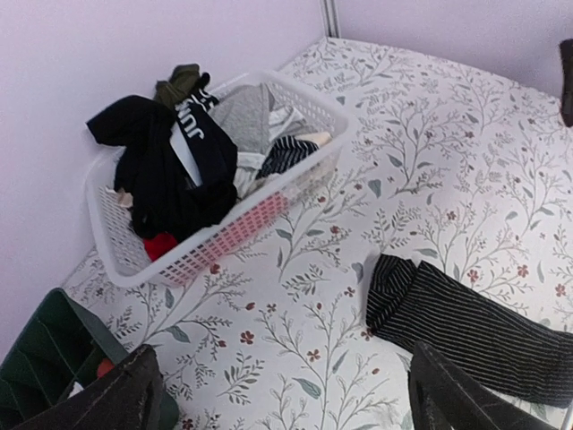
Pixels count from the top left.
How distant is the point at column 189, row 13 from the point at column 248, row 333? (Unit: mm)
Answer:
510
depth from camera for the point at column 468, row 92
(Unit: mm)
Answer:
508
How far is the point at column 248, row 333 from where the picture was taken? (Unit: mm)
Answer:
331
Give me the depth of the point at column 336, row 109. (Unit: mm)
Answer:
373
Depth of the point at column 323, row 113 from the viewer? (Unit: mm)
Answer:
391
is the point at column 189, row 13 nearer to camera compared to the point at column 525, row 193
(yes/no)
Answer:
no
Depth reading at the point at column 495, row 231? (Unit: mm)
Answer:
335
